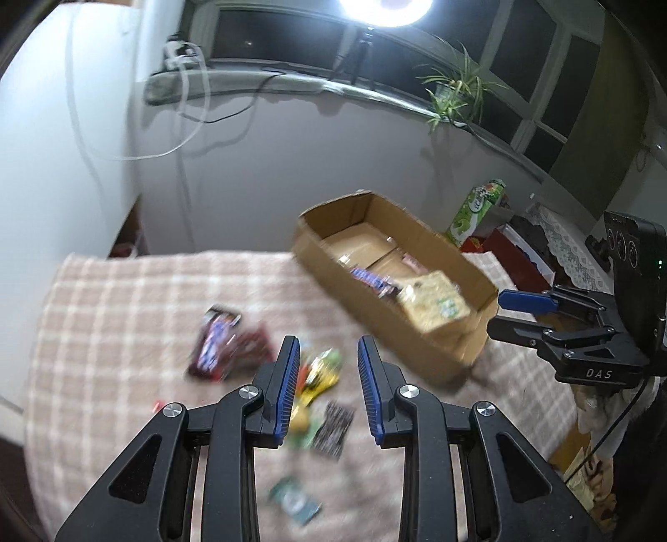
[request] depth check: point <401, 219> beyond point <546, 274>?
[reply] no
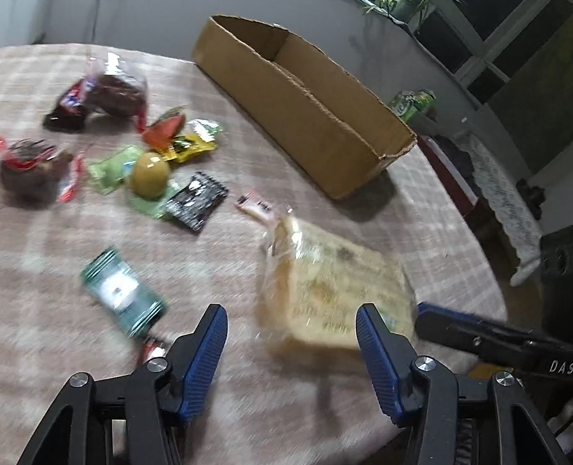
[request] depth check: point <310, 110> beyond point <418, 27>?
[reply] no
